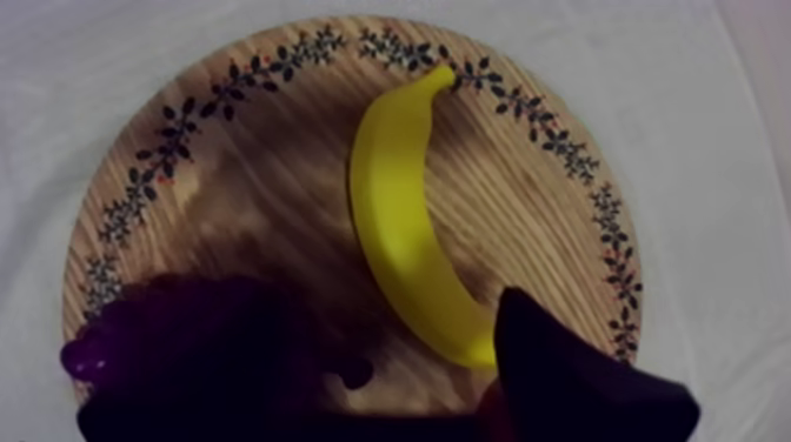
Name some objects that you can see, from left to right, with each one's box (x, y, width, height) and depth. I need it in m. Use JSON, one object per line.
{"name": "round wooden plate", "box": [64, 16, 579, 397], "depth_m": 0.196}
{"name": "yellow banana", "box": [350, 66, 146, 301], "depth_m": 0.184}

